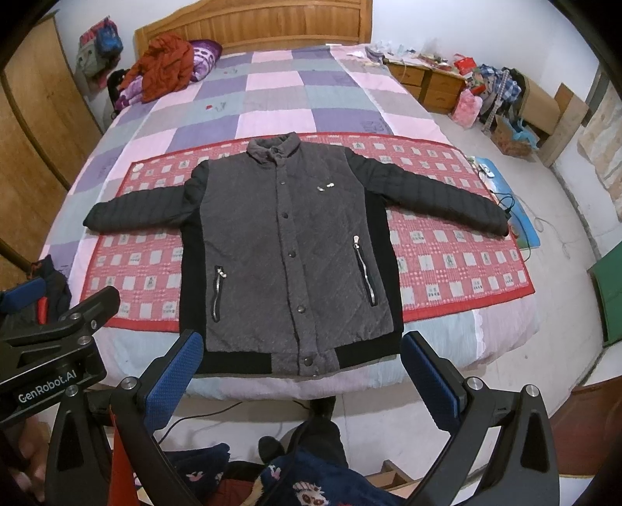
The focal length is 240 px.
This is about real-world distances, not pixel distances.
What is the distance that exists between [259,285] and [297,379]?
0.201 metres

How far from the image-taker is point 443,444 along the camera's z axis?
664 millimetres

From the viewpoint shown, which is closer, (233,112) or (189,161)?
(189,161)

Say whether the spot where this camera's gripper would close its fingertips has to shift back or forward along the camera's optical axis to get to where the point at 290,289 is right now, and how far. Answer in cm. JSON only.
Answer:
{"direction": "forward", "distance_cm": 32.7}

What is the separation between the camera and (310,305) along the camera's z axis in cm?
44.4

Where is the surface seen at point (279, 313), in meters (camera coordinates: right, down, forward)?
(-0.052, 0.099, 0.438)

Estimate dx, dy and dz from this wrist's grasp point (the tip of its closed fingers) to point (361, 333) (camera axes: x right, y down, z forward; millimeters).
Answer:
(102, 99, 295)

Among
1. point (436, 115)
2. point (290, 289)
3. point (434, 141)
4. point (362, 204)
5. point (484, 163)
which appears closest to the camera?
point (290, 289)

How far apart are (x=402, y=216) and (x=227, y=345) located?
0.515 metres

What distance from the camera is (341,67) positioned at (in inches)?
45.74

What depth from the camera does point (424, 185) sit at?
1.927 feet

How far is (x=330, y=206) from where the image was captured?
0.553m

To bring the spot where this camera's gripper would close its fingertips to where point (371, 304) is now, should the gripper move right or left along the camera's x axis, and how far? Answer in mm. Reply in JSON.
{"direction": "right", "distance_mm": 126}

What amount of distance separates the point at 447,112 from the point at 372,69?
1102 mm

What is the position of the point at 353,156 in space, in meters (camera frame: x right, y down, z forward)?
(0.139, -0.313, 0.645)

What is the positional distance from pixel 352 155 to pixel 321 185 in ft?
0.547

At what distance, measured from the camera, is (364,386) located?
42.5 cm

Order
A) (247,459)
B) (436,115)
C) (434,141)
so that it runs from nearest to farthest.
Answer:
(247,459), (434,141), (436,115)

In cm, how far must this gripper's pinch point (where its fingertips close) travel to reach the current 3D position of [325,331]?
31.1

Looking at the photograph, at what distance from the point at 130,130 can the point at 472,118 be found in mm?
2813

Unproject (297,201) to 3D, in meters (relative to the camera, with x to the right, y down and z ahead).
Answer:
(-0.022, -0.144, 0.556)

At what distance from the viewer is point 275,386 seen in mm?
415

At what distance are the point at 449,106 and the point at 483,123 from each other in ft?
1.825

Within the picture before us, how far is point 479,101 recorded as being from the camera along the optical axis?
1404 millimetres

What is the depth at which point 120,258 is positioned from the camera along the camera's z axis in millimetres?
523

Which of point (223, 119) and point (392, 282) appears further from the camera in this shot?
point (223, 119)

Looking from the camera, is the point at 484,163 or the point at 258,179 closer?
the point at 258,179
